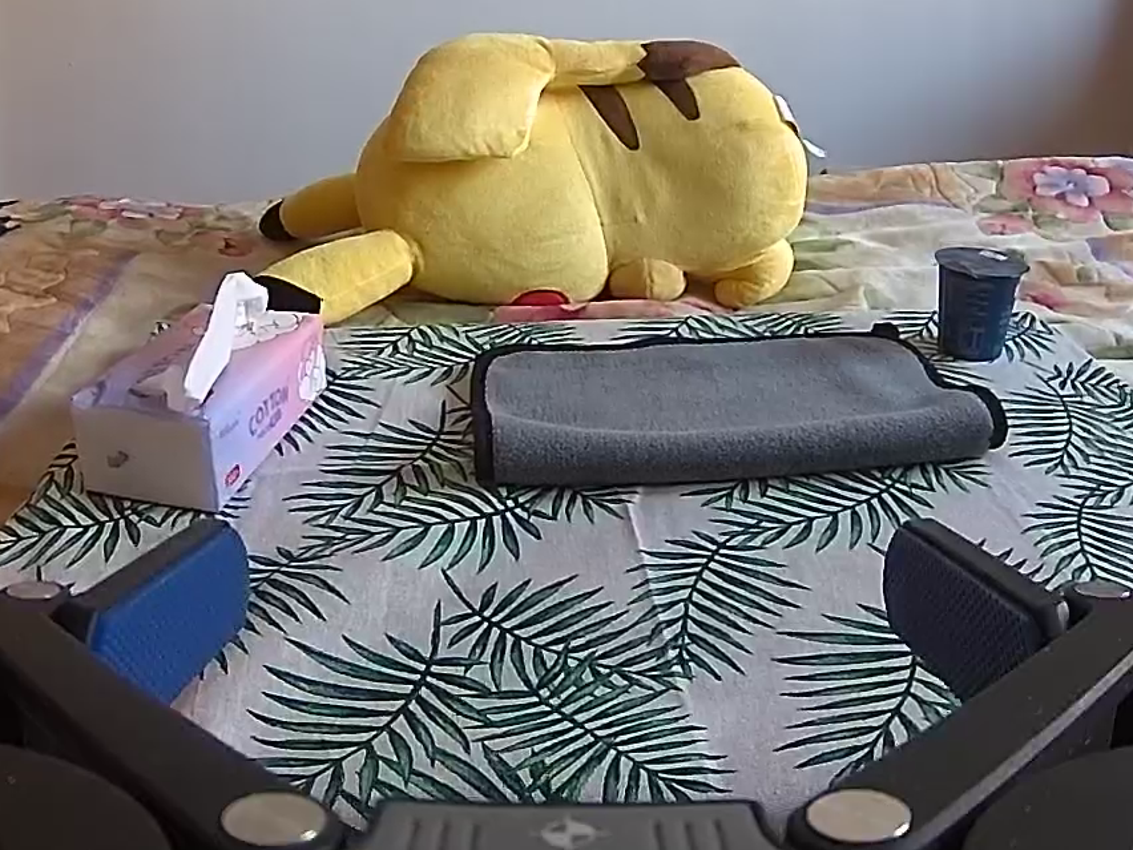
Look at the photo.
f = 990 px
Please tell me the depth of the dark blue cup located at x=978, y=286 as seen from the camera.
0.627 m
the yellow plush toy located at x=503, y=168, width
0.210 m
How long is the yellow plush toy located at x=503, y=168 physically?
0.443 m
